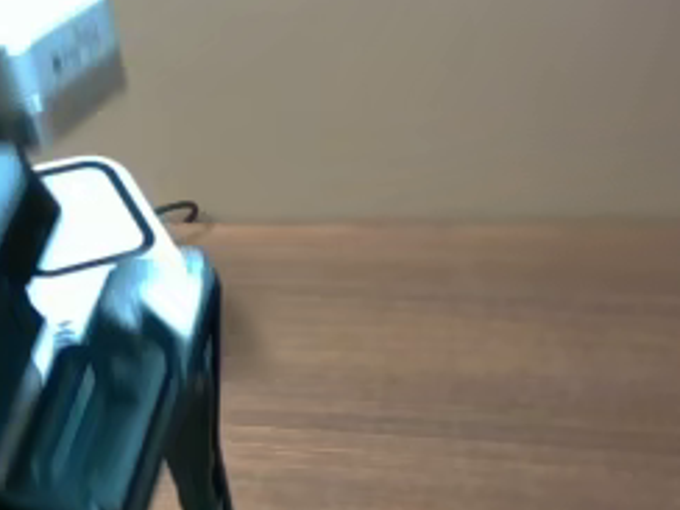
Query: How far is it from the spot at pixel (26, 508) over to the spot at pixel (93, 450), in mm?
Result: 12
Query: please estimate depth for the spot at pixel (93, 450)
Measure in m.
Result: 0.125
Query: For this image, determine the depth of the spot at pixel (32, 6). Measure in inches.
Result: 6.6
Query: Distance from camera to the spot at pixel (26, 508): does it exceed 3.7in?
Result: Yes
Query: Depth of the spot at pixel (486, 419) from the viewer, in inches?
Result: 17.3
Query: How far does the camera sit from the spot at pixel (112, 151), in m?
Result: 0.614
